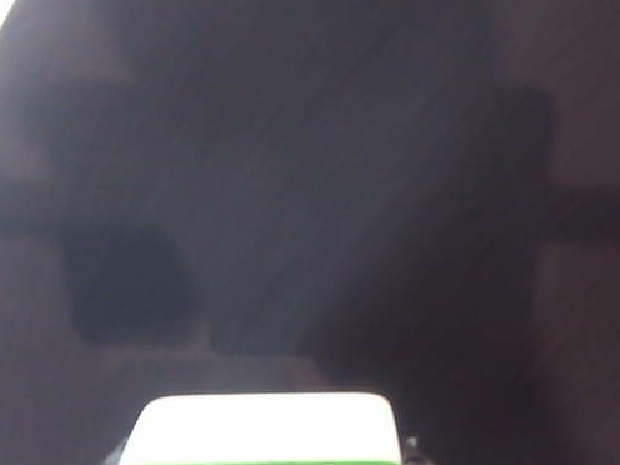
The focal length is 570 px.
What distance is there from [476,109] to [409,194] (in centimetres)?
2.5

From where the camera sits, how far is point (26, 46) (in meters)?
0.131

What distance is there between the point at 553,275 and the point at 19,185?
5.29 inches

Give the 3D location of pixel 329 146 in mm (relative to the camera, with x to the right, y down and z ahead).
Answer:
(5, -20, 136)

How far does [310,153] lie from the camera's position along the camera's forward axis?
136 mm

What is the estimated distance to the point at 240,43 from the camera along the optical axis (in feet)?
0.425

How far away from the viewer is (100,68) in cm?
13.2

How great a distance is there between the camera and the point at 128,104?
0.441 ft

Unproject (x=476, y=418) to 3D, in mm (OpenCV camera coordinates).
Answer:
(46, 51, 155)

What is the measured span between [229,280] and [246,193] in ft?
0.078

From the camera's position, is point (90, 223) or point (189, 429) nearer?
point (189, 429)

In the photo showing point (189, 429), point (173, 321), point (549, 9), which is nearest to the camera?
point (189, 429)

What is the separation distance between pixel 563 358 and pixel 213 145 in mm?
106

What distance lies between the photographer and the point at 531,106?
0.131m

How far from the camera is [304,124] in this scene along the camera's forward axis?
0.134 m

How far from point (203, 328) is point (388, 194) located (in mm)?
60

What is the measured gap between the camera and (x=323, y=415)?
96 mm

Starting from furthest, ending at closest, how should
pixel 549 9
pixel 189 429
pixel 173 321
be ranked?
pixel 173 321, pixel 549 9, pixel 189 429

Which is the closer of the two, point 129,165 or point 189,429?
point 189,429

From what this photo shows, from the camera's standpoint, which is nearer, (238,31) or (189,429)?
(189,429)

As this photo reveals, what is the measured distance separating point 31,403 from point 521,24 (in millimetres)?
158

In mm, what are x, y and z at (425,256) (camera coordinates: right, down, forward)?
(29, 6, 143)

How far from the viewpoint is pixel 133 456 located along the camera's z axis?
8.6cm
